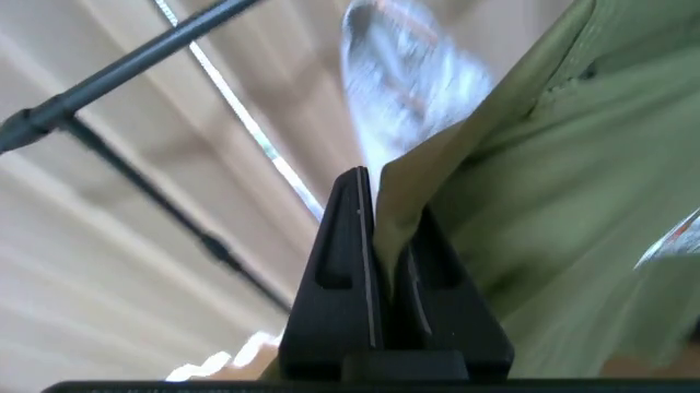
Out of pixel (266, 203) and pixel (201, 324), which one is the farther away?
Answer: pixel (201, 324)
Has pixel (198, 187) got more than 20 inches of space between it and the camera? Answer yes or no.
Answer: yes
Along the viewing direction, how far away is pixel (312, 63)? No need to be exact.
Answer: 25 inches
Let me check the distance from pixel (266, 203) to pixel (198, 187). No need to be exact.
Answer: 6 inches
Give an estimate of the distance between pixel (312, 63) and pixel (201, 324). No need to be exact.
Answer: 36 inches
What's the depth of pixel (96, 358) in this frame? No need to be exact.
Answer: 44 inches
